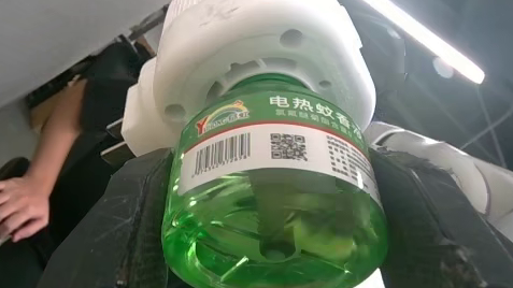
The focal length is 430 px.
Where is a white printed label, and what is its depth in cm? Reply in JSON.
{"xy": [255, 146], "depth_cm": 7.2}
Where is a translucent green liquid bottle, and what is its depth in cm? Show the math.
Location: (273, 220)
Endpoints: (169, 189), (376, 189)
Size in pixels = 376 − 169 = 207 px
Physical size ≈ 3.8 cm
Depth = focal length × physical size / size in pixels = 430 × 3.8 / 207 = 7.9 cm
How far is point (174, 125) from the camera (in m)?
0.115
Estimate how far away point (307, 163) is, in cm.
7.0
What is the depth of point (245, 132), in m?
0.075
